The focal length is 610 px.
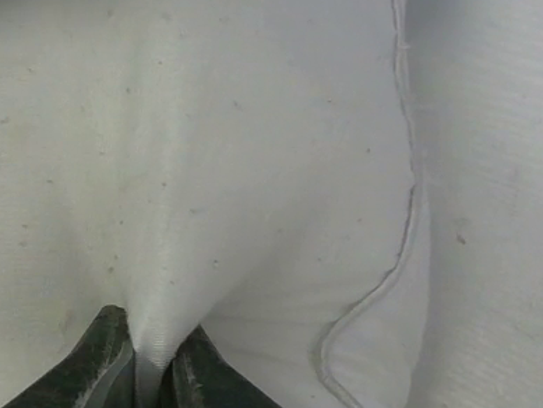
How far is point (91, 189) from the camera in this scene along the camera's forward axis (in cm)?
14.4

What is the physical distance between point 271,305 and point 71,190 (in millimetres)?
58

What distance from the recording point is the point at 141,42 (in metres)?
0.158

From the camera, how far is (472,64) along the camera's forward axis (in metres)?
0.298

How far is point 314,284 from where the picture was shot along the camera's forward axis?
16.2 cm

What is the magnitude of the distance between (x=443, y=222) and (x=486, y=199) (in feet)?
0.065

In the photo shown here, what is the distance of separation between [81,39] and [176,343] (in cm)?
9.3

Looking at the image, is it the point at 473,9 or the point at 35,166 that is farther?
the point at 473,9

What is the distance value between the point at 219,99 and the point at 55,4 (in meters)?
0.057

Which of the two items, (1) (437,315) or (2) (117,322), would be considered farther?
(1) (437,315)

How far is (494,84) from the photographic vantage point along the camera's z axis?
292 mm

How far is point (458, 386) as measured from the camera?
0.834 ft

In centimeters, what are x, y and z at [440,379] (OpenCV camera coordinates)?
(6.8, 7.2, 25.6)

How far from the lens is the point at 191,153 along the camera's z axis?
14.3 centimetres

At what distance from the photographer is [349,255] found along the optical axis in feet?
0.564

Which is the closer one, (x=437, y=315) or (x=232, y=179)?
(x=232, y=179)

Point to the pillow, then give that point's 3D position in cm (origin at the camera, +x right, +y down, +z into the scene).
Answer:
(32,169), at (-6.1, -0.9, 14.8)

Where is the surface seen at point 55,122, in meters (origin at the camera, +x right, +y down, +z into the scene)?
(-0.056, -0.022, 0.152)
